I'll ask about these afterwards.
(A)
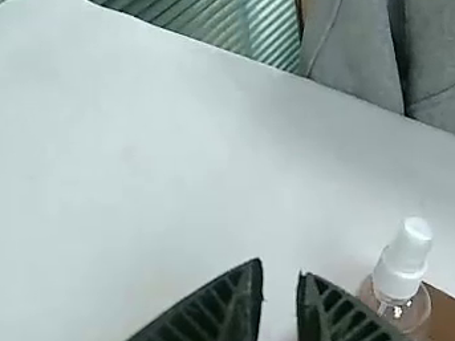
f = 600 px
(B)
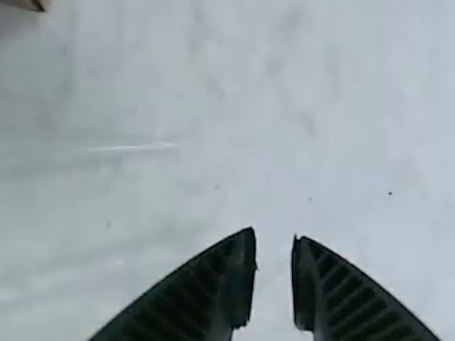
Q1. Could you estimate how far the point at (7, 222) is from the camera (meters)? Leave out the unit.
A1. 0.235

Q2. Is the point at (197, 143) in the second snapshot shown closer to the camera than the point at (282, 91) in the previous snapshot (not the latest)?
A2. Yes

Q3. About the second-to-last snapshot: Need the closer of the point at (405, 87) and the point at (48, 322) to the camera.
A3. point at (48, 322)

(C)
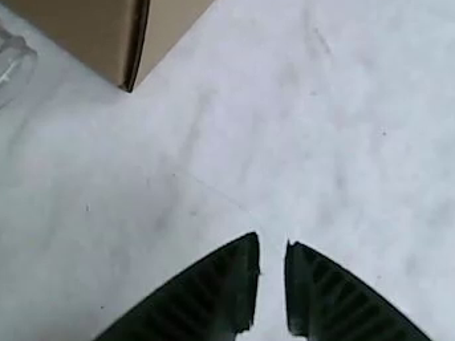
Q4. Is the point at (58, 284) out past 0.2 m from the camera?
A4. No

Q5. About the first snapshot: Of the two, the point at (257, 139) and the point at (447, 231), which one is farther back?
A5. point at (257, 139)

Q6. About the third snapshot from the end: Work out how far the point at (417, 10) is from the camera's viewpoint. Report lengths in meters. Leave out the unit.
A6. 0.436

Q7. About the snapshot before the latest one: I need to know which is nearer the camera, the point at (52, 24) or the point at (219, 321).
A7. point at (219, 321)

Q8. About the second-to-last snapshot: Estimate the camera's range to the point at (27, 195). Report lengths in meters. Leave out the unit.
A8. 0.237

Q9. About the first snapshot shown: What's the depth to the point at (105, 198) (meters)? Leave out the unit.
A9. 0.471

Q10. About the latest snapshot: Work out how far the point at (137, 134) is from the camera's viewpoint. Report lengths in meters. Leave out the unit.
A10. 0.173

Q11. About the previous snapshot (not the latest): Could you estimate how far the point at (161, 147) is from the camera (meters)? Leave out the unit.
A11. 0.243

